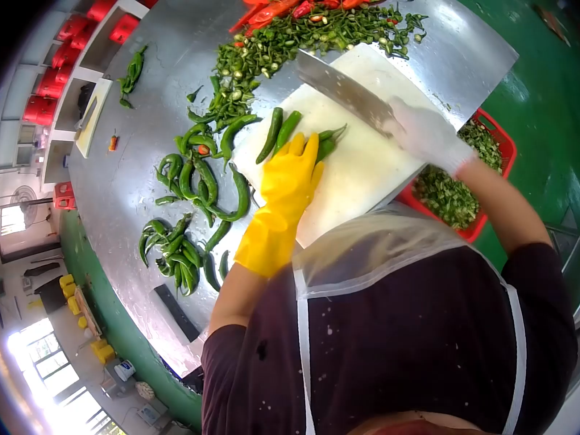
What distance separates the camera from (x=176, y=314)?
64.3 cm

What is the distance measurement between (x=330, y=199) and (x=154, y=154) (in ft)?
1.989

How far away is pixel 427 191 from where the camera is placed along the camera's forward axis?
2.655 feet

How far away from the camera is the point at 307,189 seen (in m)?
0.391

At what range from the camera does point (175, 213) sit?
619 millimetres

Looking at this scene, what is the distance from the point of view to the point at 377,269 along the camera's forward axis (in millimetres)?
194

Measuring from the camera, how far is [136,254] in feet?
2.356

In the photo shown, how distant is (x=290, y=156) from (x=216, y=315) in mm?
295

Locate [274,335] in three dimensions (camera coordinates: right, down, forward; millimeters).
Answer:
(-17, 117, 200)

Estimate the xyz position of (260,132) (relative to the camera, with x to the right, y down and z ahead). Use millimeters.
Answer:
(-71, -194, 483)

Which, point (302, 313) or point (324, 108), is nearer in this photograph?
point (302, 313)

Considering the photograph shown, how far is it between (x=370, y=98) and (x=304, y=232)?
0.307 m

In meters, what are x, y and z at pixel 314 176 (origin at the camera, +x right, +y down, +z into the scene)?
(0.045, -0.078, 0.411)

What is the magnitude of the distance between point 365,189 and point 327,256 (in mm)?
243

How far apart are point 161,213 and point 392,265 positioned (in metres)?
0.682

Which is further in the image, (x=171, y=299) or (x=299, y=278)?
(x=171, y=299)

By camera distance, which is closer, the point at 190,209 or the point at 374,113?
the point at 374,113

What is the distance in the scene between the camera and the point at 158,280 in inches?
26.87

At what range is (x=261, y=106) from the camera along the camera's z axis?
502 mm

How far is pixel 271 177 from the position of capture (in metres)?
0.395

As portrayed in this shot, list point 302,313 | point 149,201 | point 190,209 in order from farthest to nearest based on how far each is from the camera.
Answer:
point 149,201
point 190,209
point 302,313

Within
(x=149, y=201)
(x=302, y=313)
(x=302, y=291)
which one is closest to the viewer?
(x=302, y=313)

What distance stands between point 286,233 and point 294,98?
1.012 ft
